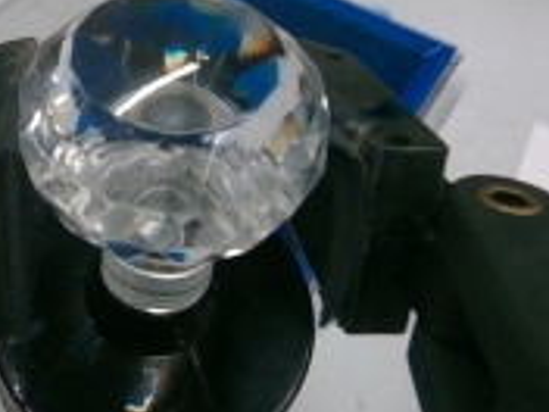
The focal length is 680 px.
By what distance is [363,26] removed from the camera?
0.836ft

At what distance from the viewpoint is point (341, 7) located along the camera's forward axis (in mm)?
258

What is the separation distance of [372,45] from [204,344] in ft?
0.549

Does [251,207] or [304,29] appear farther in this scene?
[304,29]

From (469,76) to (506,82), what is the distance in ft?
0.044

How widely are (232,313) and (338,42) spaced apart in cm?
15.9

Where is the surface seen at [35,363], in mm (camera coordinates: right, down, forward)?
(-37, 24, 102)

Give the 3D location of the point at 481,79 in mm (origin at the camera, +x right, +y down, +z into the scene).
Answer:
(75, -48, 271)

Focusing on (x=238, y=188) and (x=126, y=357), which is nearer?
(x=238, y=188)

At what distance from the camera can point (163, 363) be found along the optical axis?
10.7 cm

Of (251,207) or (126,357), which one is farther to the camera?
(126,357)

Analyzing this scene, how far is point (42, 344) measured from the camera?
0.337 ft

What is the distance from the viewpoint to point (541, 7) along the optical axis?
29.9 centimetres

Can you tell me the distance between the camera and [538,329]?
0.065 metres

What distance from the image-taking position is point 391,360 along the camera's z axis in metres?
0.204

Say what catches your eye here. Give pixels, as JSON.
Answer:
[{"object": "stamp", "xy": [170, 120]}]

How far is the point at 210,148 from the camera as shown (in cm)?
8.0

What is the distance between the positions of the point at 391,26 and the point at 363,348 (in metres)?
0.118
